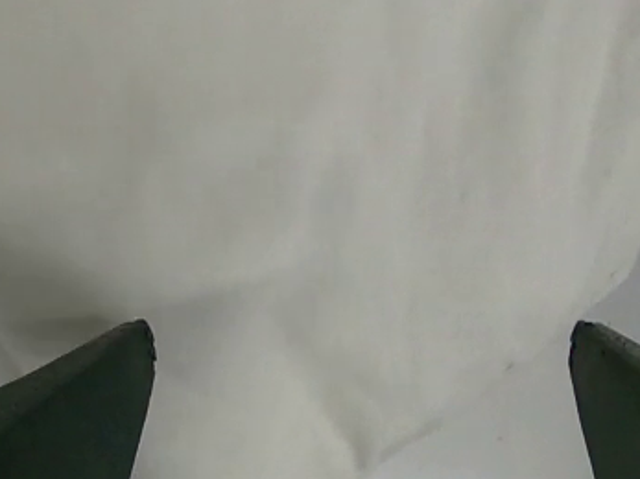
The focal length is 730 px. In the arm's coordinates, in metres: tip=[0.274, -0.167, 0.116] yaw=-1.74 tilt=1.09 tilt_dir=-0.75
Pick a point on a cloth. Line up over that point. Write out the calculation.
Cloth: pixel (303, 85)
Where the gripper would land: (228, 317)
Error right in the picture ≈ 0.012 m
Error up in the picture ≈ 0.058 m
Picture right, in the arm's axes = (cos(yaw), sin(yaw)) = (cos(-1.74), sin(-1.74)) = (-0.168, -0.986)
Picture up, in the arm's axes = (-sin(yaw), cos(yaw)) = (0.986, -0.168)
Move = error right × picture right + error up × picture up = 0.012 × (-0.168, -0.986) + 0.058 × (0.986, -0.168) = (0.055, -0.022) m
New position = tip + move = (0.274, -0.167) + (0.055, -0.022) = (0.329, -0.189) m
Distance to move = √(0.055² + (-0.022)²) = 0.059 m
Lined up already (within 0.02 m)? 0.059 ≥ 0.02, so no
